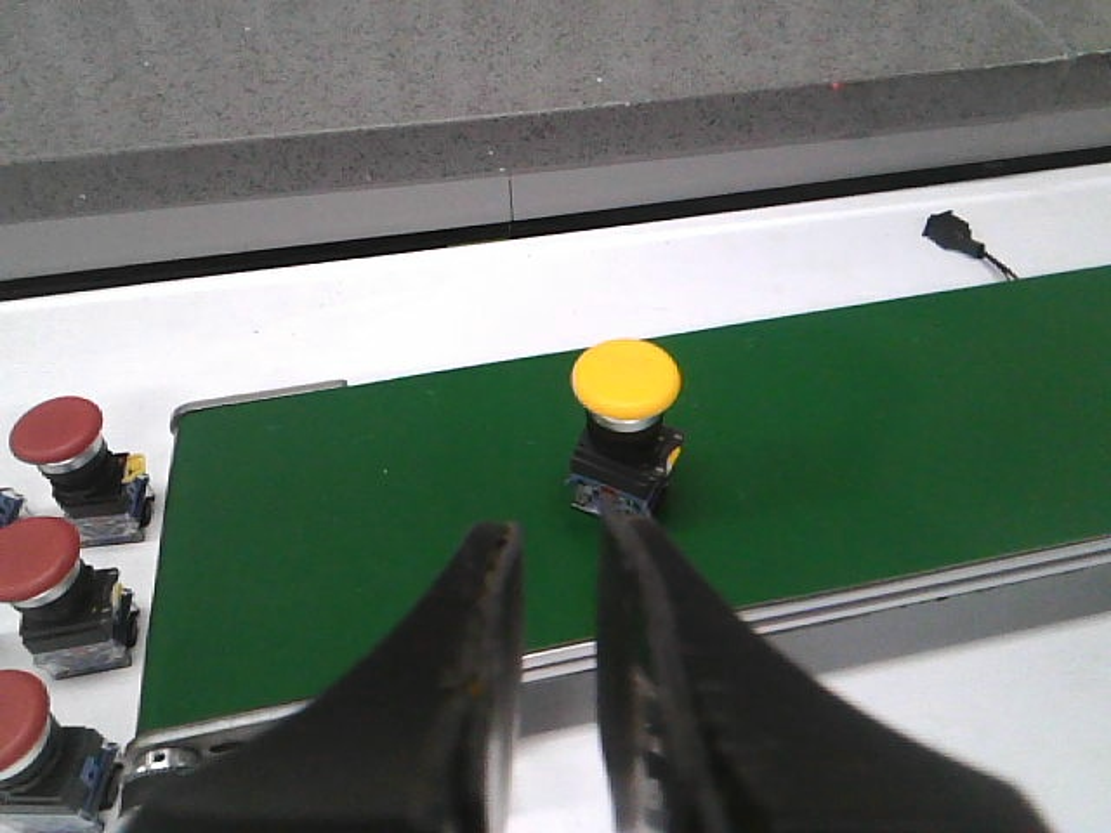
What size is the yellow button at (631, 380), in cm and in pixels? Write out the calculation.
Real size ≈ 3.8 cm
Endpoints: (571, 380), (679, 380)
Size in pixels = 679 − 571 = 108 px
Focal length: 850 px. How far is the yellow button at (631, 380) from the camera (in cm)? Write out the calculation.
Distance from the camera = focal length × real size ÷ size in pixels = 850 × 3.8 ÷ 108 = 29.9 cm
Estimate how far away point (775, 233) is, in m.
0.59
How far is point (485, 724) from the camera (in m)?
0.08
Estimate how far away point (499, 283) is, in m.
0.55
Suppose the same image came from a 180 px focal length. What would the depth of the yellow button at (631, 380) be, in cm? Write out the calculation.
Distance from the camera = focal length × real size ÷ size in pixels = 180 × 3.8 ÷ 108 = 6.3 cm
